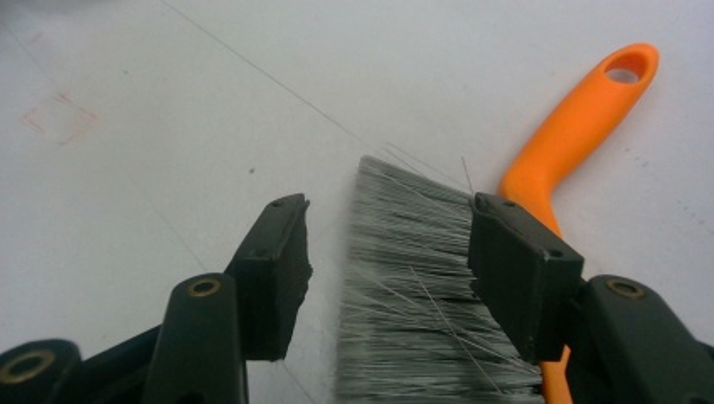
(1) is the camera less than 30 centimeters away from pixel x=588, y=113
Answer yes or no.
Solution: yes
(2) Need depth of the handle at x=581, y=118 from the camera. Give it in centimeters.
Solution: 15.6
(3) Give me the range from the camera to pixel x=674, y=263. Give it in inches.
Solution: 5.3
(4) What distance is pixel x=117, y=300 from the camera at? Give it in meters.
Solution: 0.153
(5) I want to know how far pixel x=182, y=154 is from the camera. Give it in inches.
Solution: 7.4
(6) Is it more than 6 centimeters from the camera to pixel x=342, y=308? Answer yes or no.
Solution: yes
